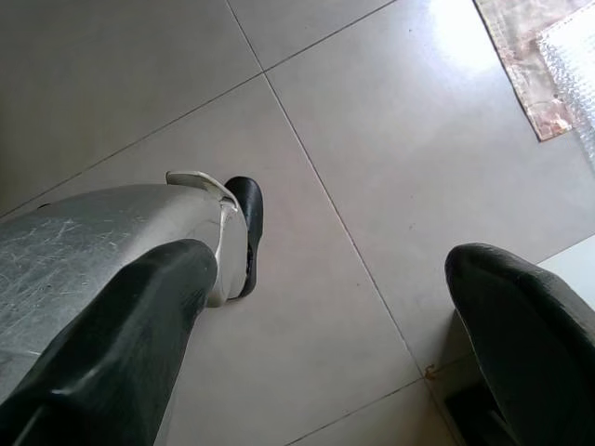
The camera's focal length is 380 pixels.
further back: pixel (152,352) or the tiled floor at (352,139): The tiled floor at (352,139)
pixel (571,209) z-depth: 63.9 cm
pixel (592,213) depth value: 64.0 cm
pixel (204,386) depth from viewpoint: 66.2 cm
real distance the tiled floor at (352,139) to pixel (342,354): 37.1 cm
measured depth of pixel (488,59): 61.8 cm
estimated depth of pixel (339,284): 64.9 cm
